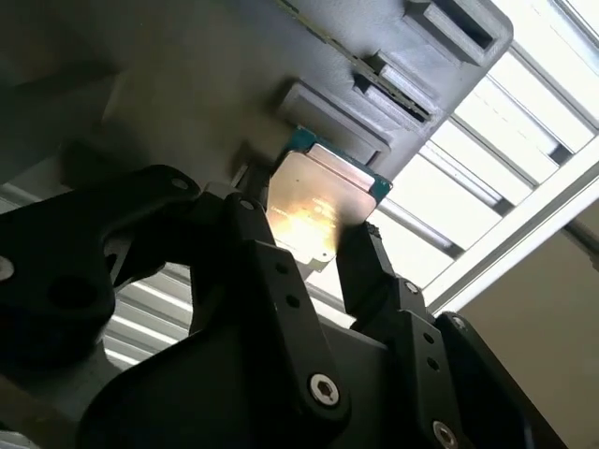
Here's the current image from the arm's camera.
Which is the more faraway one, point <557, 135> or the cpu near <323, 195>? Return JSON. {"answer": "point <557, 135>"}
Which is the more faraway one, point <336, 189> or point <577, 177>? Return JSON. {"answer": "point <577, 177>"}
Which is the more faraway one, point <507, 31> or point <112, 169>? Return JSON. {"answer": "point <112, 169>"}
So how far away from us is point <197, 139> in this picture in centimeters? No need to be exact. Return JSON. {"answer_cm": 19}
